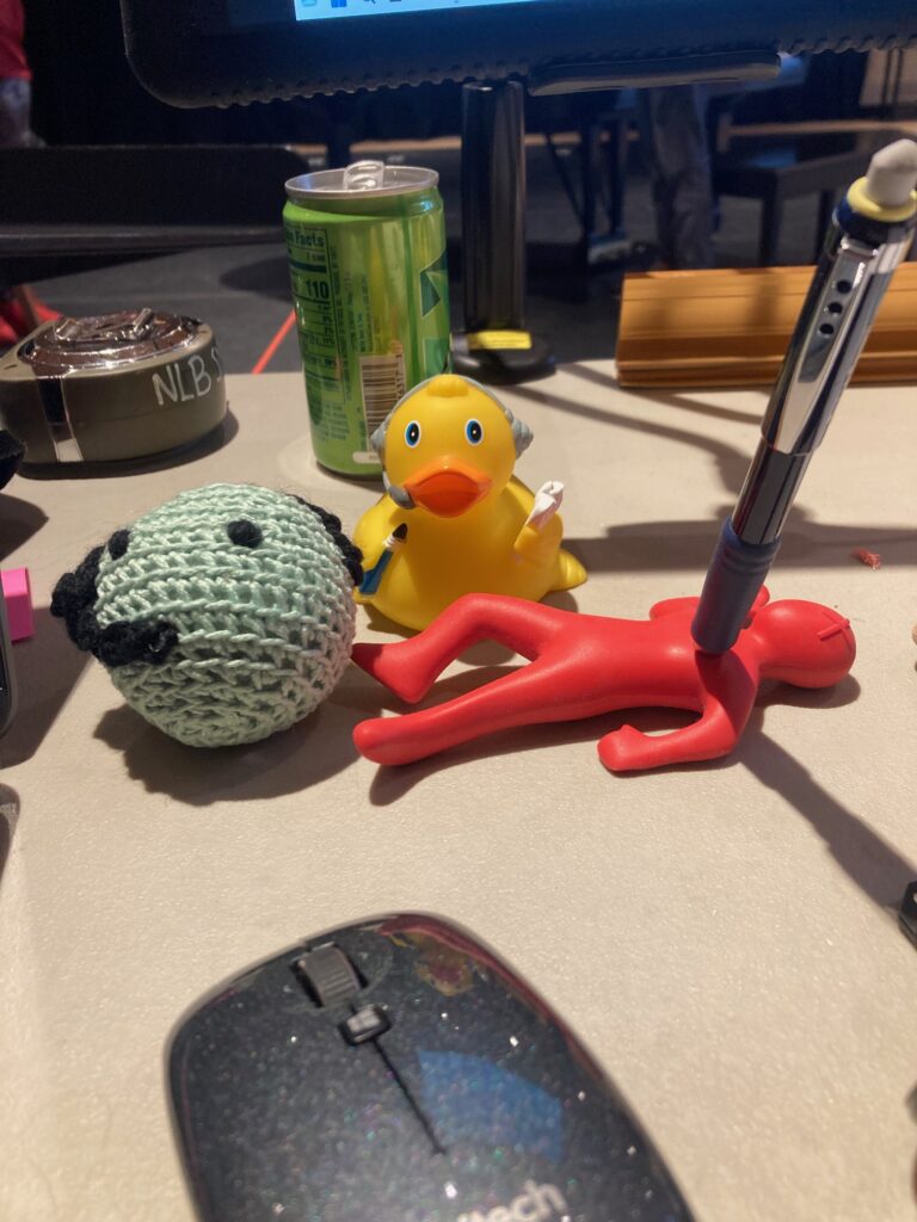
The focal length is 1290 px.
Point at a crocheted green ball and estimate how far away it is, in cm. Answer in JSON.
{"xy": [217, 611], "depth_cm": 32.7}
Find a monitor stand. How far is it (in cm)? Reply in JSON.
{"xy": [494, 240], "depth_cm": 55.5}
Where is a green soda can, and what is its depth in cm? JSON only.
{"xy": [364, 298], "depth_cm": 43.7}
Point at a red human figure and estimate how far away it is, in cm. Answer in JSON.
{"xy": [599, 674], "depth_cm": 34.9}
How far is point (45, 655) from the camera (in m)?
0.396
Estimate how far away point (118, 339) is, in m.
0.488
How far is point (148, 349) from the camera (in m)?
0.484
